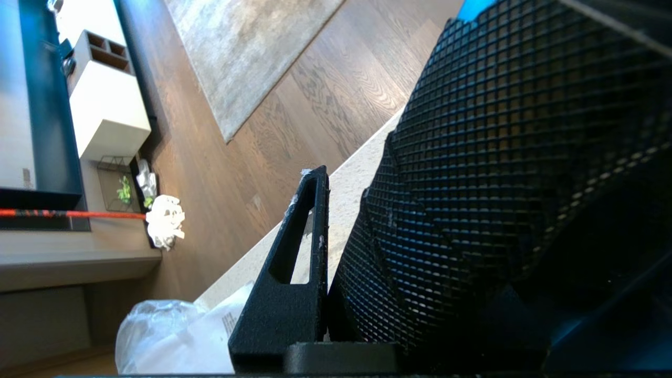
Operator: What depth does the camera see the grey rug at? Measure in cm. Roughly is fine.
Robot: That's 206 centimeters.
